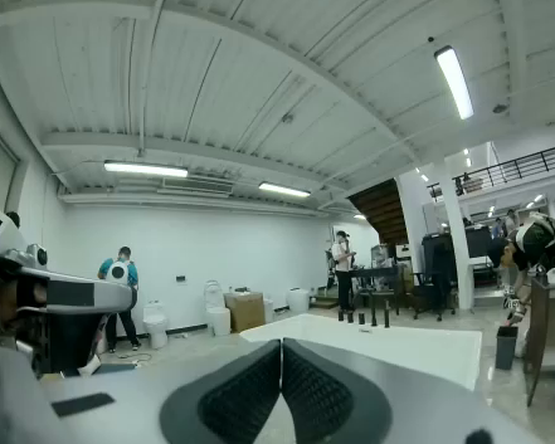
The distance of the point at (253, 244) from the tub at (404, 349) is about 391cm.
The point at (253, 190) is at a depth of 446cm.
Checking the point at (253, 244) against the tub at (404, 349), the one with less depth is the tub at (404, 349).
